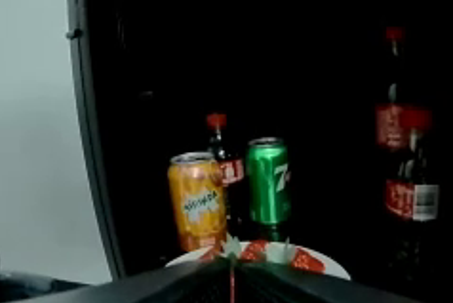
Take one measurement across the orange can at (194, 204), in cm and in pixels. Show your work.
Physical span ≈ 6.2 cm
Opposite edges: (171, 207), (226, 200)
Span in the image = √((226 − 171)² + (207 − 200)²) = 55 px
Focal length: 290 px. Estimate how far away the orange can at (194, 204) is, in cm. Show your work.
Depth = focal length × physical span ÷ span in the image = 290 × 6.2 ÷ 55 = 32.7 cm
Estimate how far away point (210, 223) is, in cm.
31.0
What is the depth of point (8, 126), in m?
0.47
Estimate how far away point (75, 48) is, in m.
0.26
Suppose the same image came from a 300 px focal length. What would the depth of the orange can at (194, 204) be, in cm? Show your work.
Depth = focal length × physical span ÷ span in the image = 300 × 6.2 ÷ 55 = 33.8 cm
